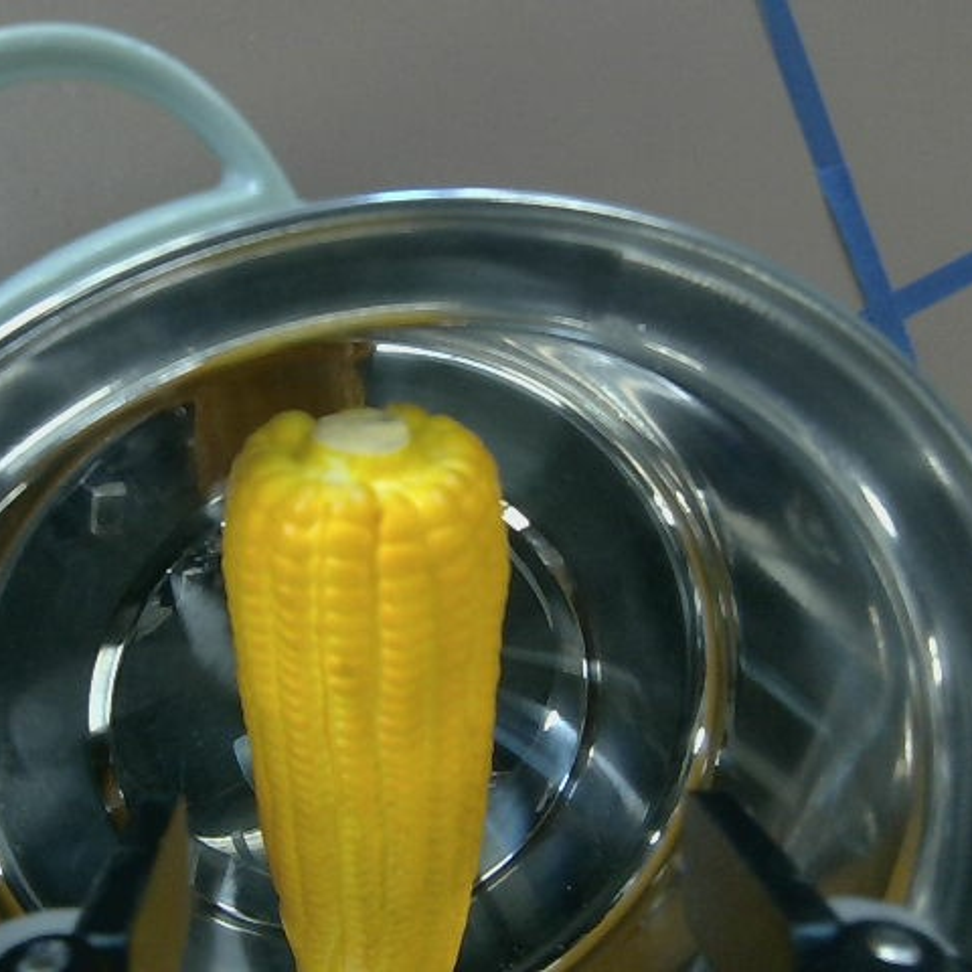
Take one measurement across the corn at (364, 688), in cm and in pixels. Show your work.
True span: about 4.9 cm
Opposite edges: (239, 688), (495, 688)
Span in the image = 495 - 239 = 256 px
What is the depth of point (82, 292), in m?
0.125
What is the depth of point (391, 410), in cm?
17.5
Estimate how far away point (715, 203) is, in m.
0.276
